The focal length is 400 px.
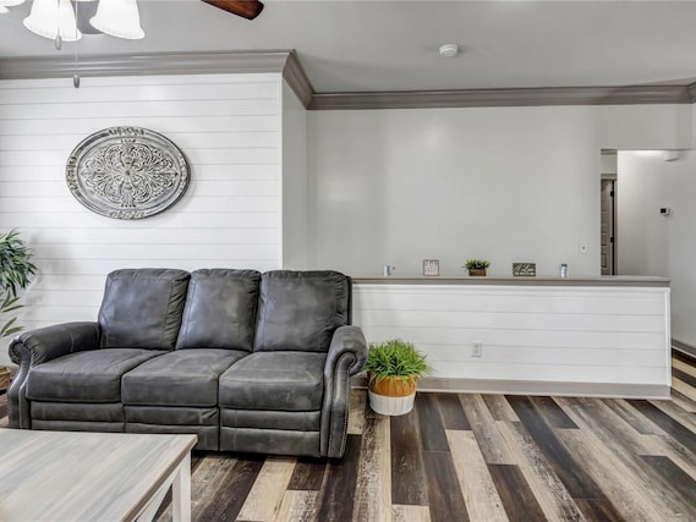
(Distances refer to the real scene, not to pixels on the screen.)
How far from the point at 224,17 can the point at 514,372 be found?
137 inches

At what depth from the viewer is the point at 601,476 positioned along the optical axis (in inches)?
83.6

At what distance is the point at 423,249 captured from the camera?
14.5ft

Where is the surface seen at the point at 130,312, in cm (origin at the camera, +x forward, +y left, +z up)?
(300, 161, -38)

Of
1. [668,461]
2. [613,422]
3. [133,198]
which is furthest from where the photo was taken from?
[133,198]

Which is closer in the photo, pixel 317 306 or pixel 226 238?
pixel 317 306

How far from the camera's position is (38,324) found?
3563 millimetres

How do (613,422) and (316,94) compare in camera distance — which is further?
(316,94)

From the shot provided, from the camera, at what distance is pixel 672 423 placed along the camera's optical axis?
2731mm

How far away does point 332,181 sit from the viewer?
14.7 ft

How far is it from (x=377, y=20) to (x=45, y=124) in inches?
117

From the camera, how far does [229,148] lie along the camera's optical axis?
11.1 feet

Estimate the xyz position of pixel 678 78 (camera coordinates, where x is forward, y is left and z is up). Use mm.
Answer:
(3852, -3231, 1783)

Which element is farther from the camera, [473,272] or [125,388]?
[473,272]

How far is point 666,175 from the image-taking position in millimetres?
4510

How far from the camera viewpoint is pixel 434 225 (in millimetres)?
4407

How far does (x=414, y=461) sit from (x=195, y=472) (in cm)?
122

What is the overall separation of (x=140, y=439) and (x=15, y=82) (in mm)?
3596

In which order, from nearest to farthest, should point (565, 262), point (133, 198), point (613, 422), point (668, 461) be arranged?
1. point (668, 461)
2. point (613, 422)
3. point (133, 198)
4. point (565, 262)

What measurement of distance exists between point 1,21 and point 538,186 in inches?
190

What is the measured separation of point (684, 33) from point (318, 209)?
3449 mm

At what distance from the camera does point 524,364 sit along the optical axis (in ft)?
10.7

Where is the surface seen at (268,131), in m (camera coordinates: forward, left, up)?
(3.36, 0.66, 1.08)
